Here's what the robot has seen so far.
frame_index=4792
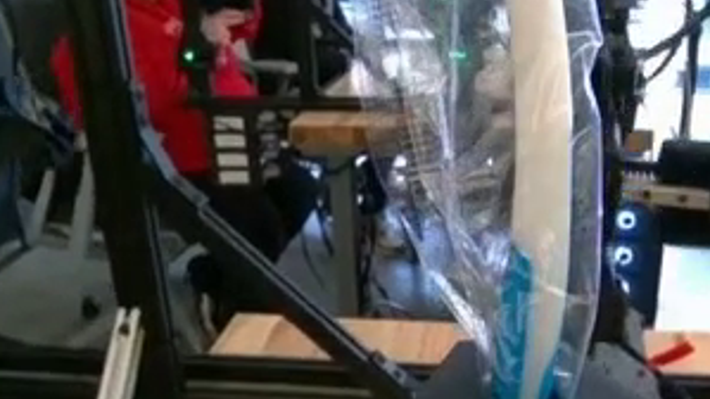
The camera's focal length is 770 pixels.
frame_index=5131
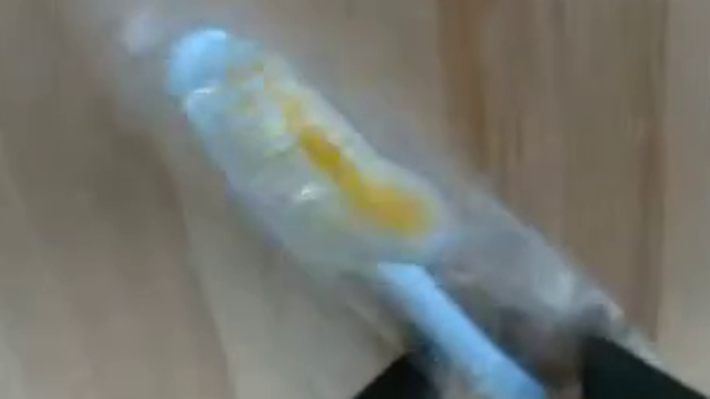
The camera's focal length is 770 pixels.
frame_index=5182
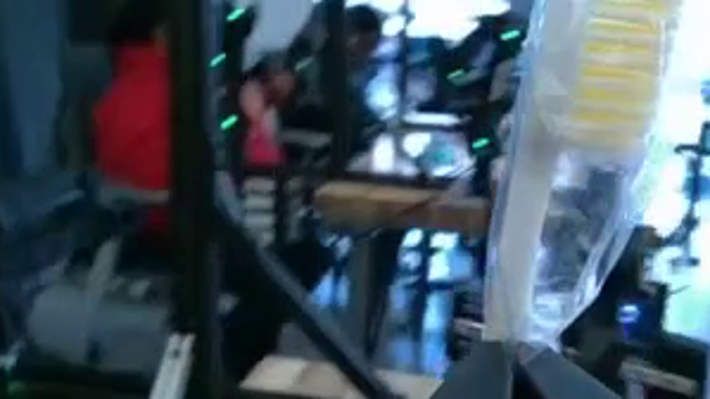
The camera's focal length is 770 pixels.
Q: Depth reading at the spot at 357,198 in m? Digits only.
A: 1.711
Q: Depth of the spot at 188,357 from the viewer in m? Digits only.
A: 0.733
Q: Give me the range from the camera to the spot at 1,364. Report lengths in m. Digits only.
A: 0.819
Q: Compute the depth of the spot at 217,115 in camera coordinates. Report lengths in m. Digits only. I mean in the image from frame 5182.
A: 0.705
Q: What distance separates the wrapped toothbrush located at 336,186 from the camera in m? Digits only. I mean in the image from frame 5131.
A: 0.102
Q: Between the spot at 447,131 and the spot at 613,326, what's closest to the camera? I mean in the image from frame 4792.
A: spot at 447,131
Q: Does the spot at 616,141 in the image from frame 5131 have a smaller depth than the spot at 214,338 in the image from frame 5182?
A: yes
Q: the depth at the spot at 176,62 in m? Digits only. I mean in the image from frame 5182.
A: 0.682
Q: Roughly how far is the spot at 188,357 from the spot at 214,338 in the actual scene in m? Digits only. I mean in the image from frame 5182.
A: 0.029
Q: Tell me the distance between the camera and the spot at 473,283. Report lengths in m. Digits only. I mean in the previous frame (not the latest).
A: 0.102
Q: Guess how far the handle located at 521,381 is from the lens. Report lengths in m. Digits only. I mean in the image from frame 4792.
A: 0.085
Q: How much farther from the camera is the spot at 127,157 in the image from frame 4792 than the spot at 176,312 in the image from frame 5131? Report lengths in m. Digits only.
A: 0.511
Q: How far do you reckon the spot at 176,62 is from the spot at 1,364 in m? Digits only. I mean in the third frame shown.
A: 0.377
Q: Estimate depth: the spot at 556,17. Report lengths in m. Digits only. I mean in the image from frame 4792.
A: 0.084
